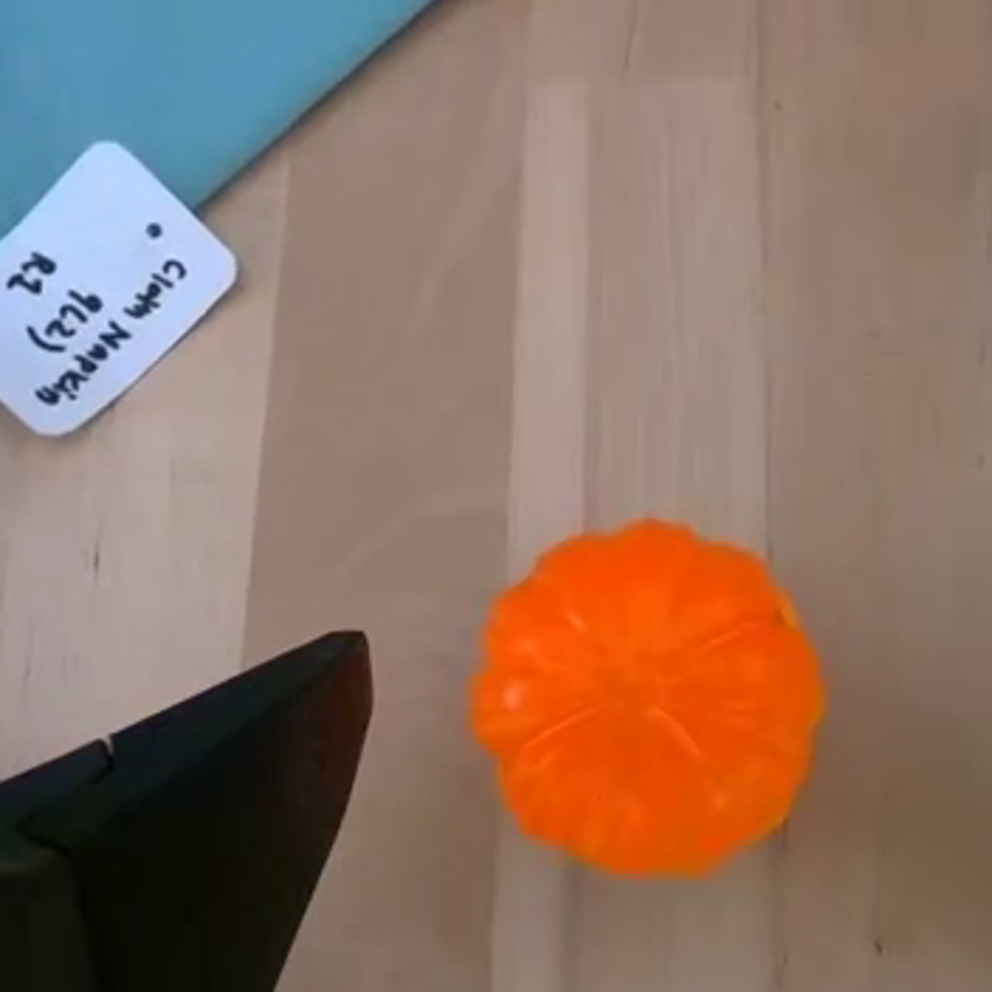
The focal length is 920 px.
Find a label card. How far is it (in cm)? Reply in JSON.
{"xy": [80, 288], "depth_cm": 17.1}
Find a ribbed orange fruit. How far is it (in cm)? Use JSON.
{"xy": [646, 691], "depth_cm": 11.8}
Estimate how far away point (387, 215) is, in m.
0.178
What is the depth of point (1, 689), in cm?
15.6
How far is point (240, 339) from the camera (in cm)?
17.3
